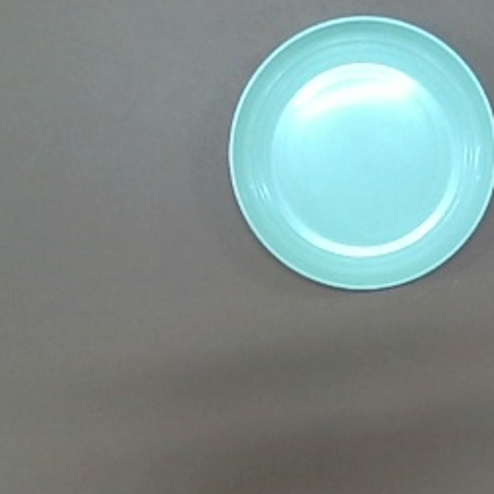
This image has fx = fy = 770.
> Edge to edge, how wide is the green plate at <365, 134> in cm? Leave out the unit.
19.7
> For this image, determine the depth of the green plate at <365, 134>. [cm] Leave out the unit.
57.9
